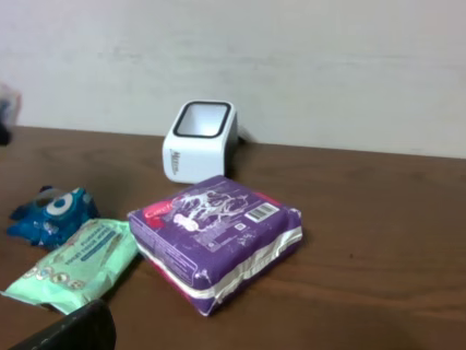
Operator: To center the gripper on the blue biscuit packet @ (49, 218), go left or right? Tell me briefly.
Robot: Hmm, left.
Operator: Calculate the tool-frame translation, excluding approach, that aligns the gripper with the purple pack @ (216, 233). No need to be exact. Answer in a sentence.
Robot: Aligning the claw with the purple pack @ (216, 233) in the tool frame takes 59 millimetres left and 87 millimetres down.
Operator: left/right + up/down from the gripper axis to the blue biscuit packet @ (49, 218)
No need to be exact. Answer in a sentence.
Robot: In the end effector's frame, pointing the fingers straight at the blue biscuit packet @ (49, 218) calls for a shift of 229 millimetres left and 91 millimetres down.
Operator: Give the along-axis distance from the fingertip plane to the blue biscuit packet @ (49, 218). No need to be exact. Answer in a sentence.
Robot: The blue biscuit packet @ (49, 218) is 229 millimetres ahead.
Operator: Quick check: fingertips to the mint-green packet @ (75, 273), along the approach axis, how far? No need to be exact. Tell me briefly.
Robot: Looks like 178 millimetres.
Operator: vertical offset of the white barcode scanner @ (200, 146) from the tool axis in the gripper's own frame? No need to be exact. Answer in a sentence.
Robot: For the arm to point straight at the white barcode scanner @ (200, 146), its up/down shift in gripper coordinates is 64 millimetres down.
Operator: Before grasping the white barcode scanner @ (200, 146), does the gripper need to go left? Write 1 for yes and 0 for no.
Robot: 1
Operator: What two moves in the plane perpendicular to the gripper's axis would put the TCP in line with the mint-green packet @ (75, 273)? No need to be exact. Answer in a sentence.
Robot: The sideways and vertical offset from the gripper's axis to the mint-green packet @ (75, 273) is 182 millimetres left and 119 millimetres down.
